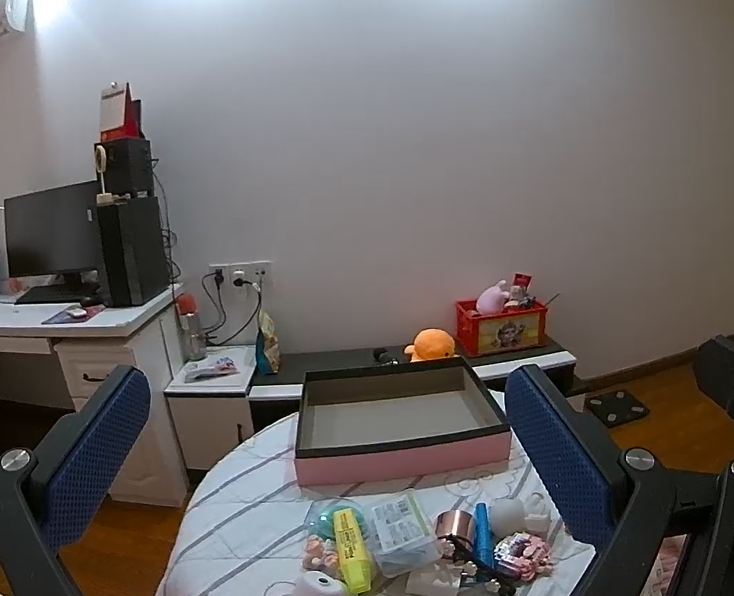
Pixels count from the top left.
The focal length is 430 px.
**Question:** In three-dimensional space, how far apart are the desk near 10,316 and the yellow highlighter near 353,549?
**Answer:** Approximately 1.58 m.

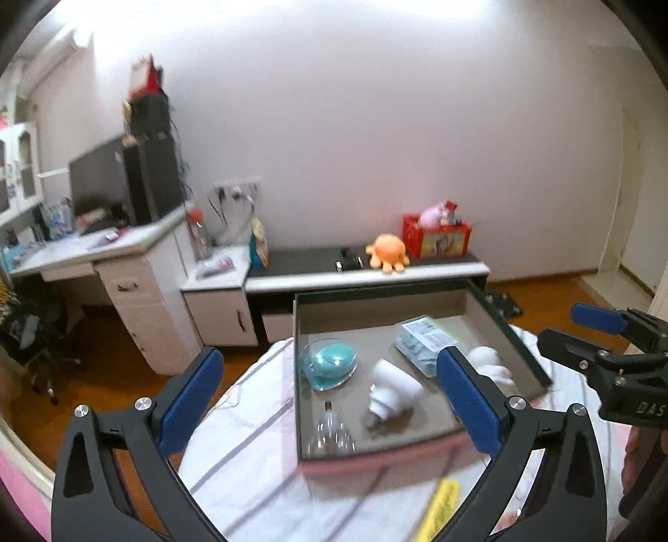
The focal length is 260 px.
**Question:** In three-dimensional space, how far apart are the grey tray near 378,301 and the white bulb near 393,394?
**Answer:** Approximately 0.16 m.

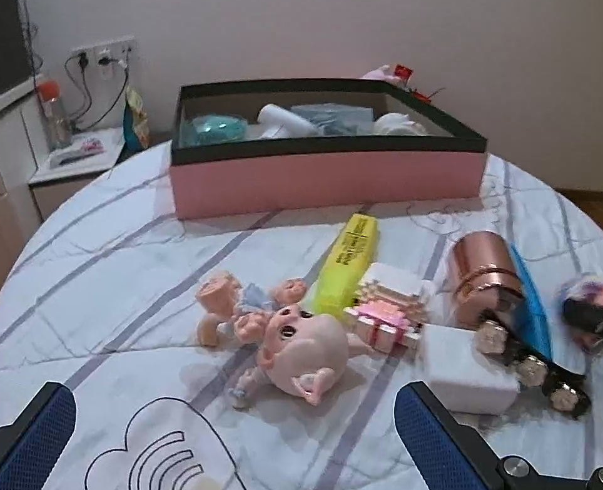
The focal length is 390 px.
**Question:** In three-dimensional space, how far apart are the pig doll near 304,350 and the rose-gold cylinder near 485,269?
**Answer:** Approximately 0.11 m.

